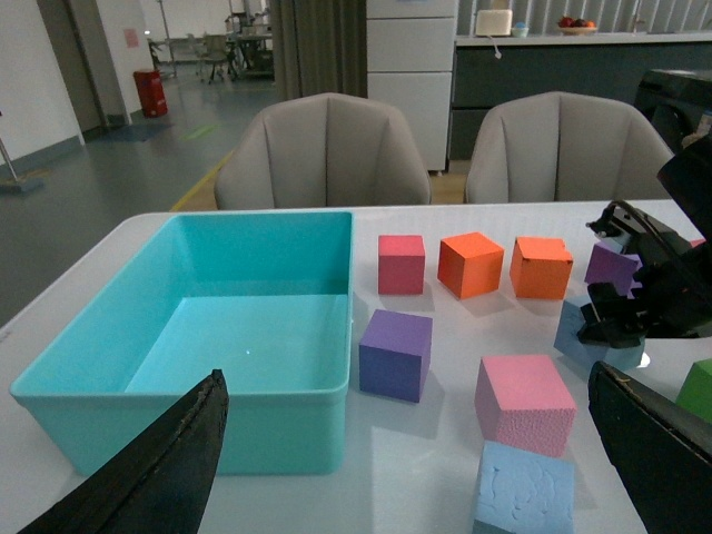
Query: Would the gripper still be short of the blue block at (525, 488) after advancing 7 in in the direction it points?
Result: no
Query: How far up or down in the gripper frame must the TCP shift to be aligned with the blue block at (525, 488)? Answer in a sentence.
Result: Offset is 7.3 in down.
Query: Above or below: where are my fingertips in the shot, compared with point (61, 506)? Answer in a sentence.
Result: The fingertips appear above point (61, 506) in the shot.
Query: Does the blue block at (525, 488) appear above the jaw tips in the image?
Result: No.
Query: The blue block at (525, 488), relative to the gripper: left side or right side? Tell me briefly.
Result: From what I can see, right.
